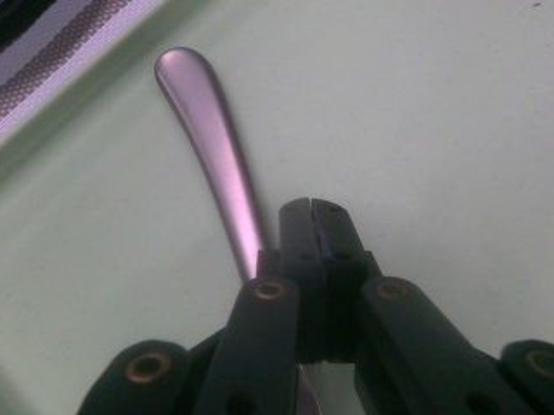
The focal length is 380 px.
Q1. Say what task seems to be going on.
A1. The gripper seems to be positioned over a metal utensil, perhaps to pick it up or after putting it down.

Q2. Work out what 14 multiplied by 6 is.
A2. 14 multiplied by 6 is 84.

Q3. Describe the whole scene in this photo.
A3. A black robotic gripper reaches in from the bottom over a plain, pale surface. Beneath it lies a shiny metal utensil handle with a pinkish tint and a rounded end. A strip of woven-looking purple and white material shows in the top left corner.

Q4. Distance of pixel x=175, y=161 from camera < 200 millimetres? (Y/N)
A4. Y

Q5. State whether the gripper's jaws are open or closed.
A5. Closed, or very nearly

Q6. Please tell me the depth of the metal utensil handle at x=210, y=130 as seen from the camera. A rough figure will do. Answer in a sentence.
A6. It's roughly 122 millimetres from the lens.

